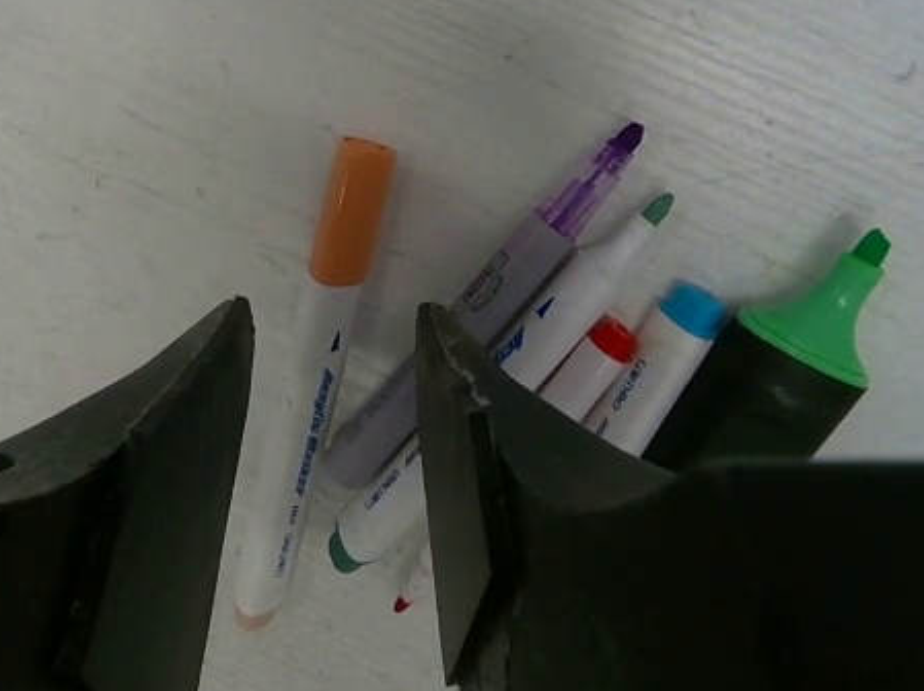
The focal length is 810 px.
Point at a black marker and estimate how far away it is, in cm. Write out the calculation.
Location: (776, 385)
Edges: (730, 322), (854, 404)
Apparent size = sqrt((854 - 730)^2 + (404 - 322)^2) = 149 px
True size ≈ 2.7 cm
Depth = focal length * true size / apparent size = 810 * 2.7 / 149 = 14.7 cm
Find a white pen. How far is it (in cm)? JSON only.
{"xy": [305, 447], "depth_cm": 19.0}
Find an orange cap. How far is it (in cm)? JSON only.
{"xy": [354, 210], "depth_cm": 17.0}
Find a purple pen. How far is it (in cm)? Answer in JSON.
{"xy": [529, 266], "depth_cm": 16.7}
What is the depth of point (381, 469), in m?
0.19
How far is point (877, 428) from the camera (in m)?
0.17
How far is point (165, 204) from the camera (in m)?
0.19
